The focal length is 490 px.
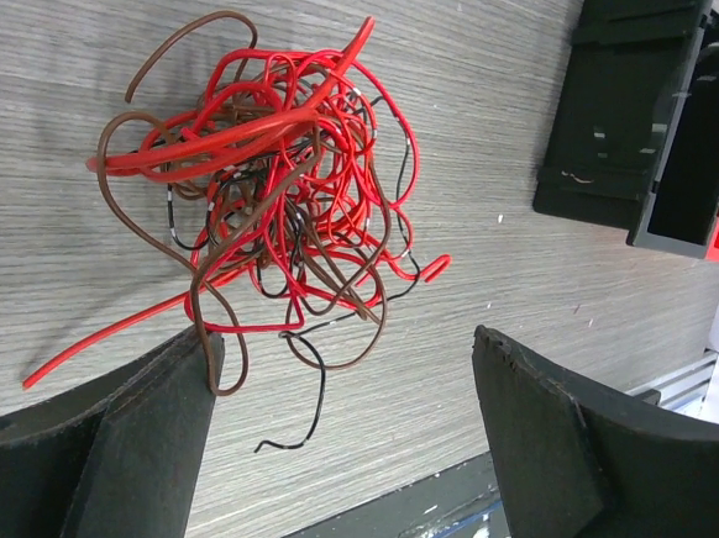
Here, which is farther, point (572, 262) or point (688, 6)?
point (572, 262)

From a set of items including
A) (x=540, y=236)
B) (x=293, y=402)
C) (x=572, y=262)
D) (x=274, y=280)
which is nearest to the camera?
(x=274, y=280)

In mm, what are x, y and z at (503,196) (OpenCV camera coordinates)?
(94, -47, 319)

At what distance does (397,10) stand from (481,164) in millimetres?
105

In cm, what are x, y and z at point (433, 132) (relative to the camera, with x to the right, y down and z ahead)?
(4.1, -7.5, 26.8)

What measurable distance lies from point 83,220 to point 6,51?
58mm

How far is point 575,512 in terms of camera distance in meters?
0.080

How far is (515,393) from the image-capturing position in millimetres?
108

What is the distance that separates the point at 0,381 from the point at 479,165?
0.261 m

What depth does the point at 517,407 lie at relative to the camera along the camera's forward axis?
0.107 meters

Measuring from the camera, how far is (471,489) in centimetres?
39.0

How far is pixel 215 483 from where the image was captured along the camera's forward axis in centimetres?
24.1

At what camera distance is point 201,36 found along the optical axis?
7.30 inches

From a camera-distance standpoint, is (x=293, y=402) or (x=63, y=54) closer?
(x=63, y=54)

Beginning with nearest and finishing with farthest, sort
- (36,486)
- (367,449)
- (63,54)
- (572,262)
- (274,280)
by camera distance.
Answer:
(36,486)
(63,54)
(274,280)
(367,449)
(572,262)

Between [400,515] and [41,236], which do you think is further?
[400,515]

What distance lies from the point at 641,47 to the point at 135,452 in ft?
1.075

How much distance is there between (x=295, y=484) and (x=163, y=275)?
0.148 metres

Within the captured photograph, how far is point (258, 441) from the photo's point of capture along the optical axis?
251 millimetres

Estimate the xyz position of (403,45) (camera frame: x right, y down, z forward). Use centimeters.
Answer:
(2.2, -11.2, 24.2)

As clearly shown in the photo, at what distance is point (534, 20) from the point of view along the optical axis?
29.4 cm

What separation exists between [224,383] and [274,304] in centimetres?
4.4

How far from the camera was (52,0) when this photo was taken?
0.156 meters
